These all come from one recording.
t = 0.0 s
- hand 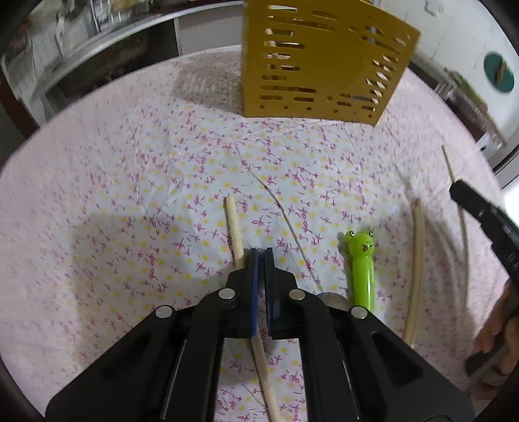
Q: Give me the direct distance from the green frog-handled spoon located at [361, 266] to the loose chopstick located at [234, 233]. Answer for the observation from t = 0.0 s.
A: 86 mm
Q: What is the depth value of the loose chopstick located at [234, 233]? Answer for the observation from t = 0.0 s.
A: 126 mm
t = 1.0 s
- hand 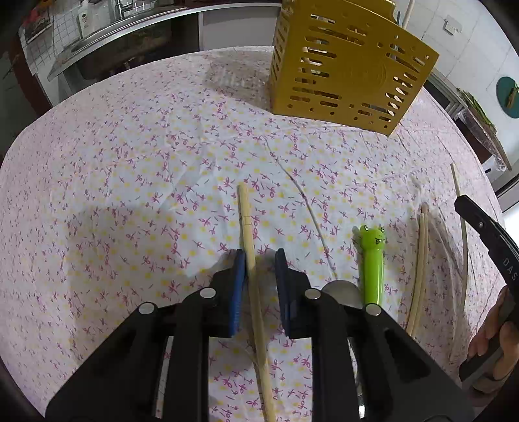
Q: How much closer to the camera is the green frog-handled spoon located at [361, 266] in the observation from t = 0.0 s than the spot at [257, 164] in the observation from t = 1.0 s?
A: 40 mm
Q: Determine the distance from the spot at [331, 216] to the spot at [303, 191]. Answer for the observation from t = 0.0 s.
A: 27 mm
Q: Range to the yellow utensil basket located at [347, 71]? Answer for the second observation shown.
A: 135 mm
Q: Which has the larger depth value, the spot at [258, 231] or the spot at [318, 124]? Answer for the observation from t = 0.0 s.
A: the spot at [318, 124]
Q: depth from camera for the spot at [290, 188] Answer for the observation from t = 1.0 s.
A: 149 mm
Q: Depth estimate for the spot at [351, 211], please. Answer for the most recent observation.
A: 147 mm
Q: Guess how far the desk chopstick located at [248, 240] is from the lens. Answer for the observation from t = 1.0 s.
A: 128 mm
